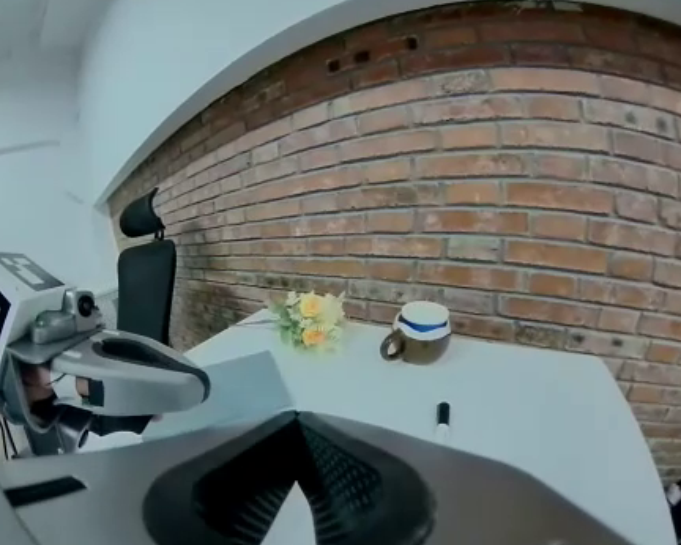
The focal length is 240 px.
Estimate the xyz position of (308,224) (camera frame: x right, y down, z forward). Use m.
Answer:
(-0.091, -0.139, 0.678)

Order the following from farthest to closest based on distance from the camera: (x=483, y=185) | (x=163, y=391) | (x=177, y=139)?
1. (x=177, y=139)
2. (x=483, y=185)
3. (x=163, y=391)

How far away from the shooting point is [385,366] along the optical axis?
15.22 inches

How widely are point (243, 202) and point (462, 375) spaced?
79.3cm

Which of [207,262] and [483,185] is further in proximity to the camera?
[207,262]

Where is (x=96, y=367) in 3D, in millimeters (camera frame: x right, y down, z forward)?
(-150, 57, 95)

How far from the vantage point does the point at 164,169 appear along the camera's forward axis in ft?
3.170

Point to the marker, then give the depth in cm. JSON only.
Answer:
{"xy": [442, 413], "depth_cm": 26.5}

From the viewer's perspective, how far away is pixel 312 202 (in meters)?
0.653

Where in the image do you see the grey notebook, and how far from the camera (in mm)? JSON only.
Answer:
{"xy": [251, 374], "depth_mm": 371}

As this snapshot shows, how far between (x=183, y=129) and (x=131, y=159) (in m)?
0.396

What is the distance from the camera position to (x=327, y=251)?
67.2cm

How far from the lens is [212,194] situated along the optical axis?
0.845 metres

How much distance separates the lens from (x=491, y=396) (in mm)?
296

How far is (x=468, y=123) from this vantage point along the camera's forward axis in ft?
1.447

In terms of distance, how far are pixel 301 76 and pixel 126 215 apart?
0.882m

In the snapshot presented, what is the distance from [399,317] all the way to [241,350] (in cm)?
31.9

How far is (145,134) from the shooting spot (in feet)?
2.444

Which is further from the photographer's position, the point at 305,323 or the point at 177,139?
the point at 177,139
